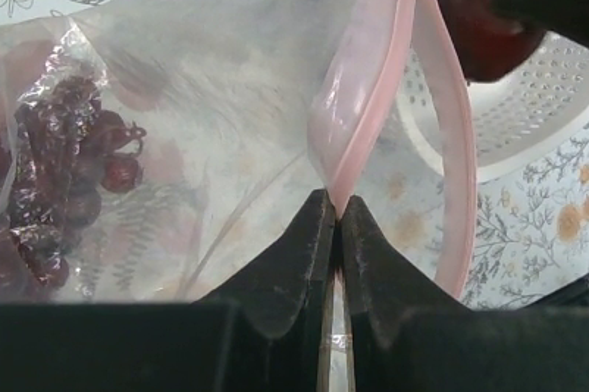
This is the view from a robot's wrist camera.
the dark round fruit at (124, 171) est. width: 20 mm
